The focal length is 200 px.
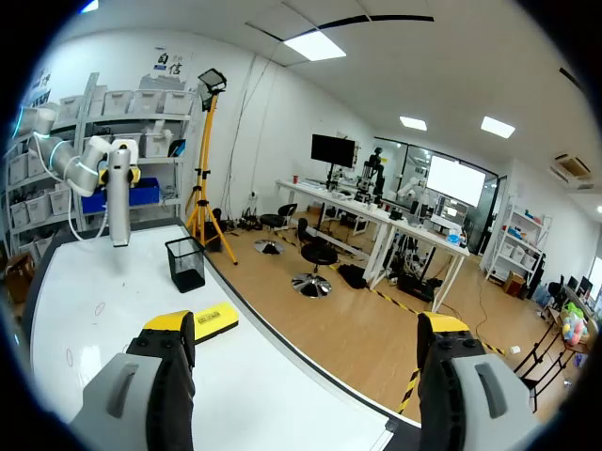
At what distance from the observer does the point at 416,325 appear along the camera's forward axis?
1.432 meters

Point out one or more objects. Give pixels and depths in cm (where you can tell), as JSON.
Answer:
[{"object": "eraser", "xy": [209, 320], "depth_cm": 29.7}, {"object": "probe", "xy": [118, 193]}, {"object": "black mesh holder", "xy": [185, 264]}]

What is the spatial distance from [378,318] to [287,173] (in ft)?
9.046

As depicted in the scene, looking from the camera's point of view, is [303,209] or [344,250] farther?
[303,209]

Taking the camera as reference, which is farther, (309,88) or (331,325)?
(309,88)

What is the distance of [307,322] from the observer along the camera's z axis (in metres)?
1.359

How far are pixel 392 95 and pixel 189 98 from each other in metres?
3.217

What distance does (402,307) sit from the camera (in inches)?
66.01

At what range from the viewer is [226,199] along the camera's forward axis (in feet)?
8.812

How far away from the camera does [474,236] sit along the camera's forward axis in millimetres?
4038

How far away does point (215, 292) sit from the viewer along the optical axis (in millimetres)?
405

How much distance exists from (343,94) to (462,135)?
9.162 feet

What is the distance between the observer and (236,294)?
0.420 meters

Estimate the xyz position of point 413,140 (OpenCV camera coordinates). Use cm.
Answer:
(301.8, -251.7, 457.9)

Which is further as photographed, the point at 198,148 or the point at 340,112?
the point at 340,112

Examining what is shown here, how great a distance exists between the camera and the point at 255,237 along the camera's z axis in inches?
101.45

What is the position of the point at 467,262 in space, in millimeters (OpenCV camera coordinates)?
(3552, 722, 3269)

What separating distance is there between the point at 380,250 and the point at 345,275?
0.454 meters
